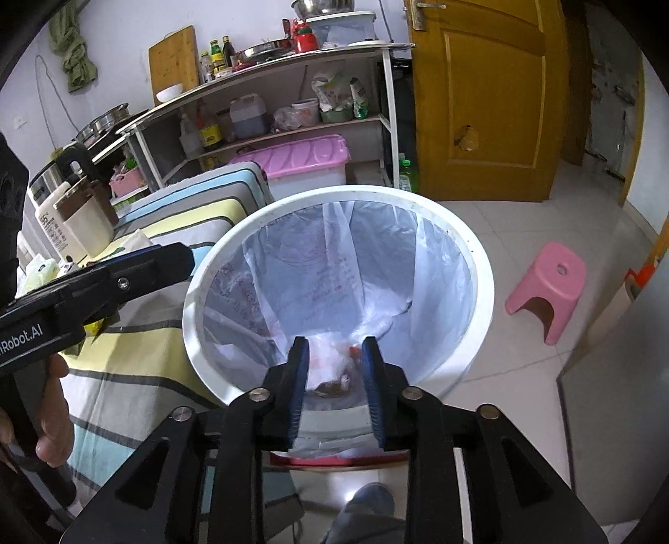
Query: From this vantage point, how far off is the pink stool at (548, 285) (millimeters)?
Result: Its depth is about 517 millimeters.
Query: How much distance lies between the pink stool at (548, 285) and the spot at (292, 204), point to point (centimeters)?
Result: About 68.2 centimeters.
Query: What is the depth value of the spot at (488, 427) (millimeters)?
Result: The depth is 58 millimeters.
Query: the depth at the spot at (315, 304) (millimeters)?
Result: 326 millimeters from the camera.
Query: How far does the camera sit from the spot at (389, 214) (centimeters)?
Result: Somewhere near 26.5 centimeters.
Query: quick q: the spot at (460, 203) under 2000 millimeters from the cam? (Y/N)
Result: Y
